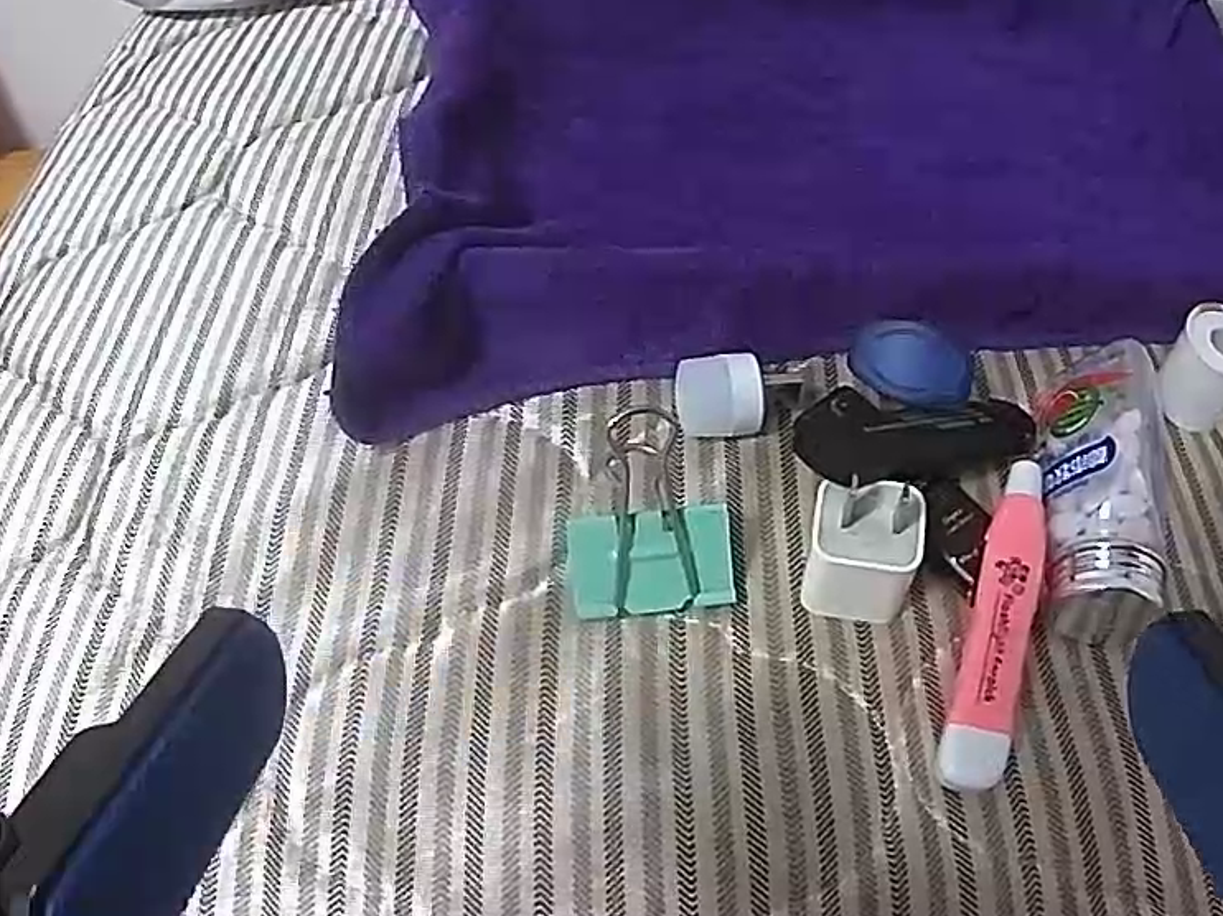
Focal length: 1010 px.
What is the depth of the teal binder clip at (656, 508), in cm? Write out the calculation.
Actual size: about 3.6 cm
Opposite edges: (573, 517), (717, 503)
Size in the image = sqrt((717 - 573)^2 + (517 - 503)^2) = 145 px
Distance from the camera = focal length * actual size / size in the image = 1010 * 3.6 / 145 = 25.1 cm
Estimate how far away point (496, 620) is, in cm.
24.7
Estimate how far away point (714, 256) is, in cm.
28.8
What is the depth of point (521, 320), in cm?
28.9
